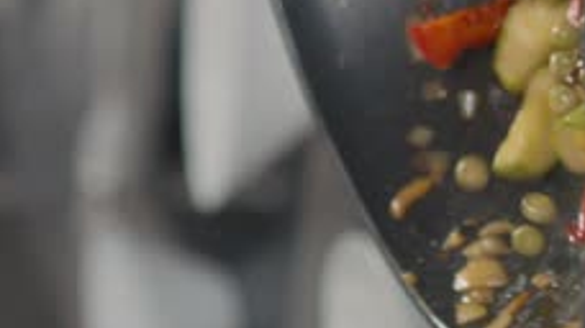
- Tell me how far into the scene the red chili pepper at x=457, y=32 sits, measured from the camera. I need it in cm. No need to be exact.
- Around 87 centimeters.
